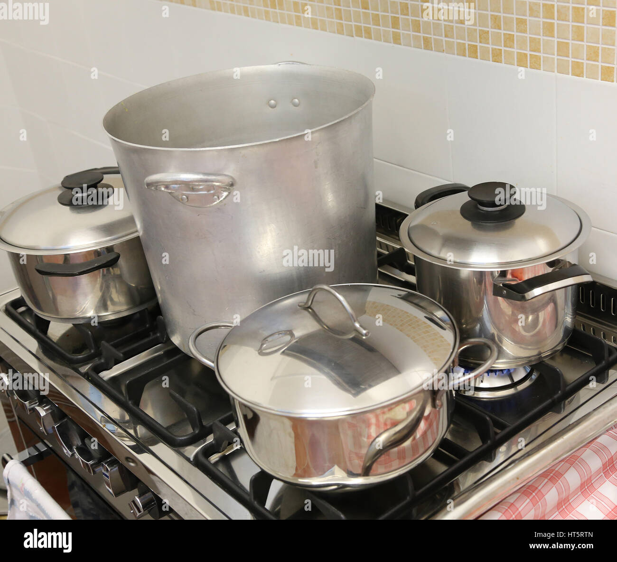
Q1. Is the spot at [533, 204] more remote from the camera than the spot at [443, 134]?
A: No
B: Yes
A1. A

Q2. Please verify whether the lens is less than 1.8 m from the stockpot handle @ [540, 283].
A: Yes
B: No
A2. A

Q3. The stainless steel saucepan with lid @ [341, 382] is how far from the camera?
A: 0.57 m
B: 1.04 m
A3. B

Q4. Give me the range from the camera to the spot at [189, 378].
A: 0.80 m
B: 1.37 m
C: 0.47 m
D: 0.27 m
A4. B

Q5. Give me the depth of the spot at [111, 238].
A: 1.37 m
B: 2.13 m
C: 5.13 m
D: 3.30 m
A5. A

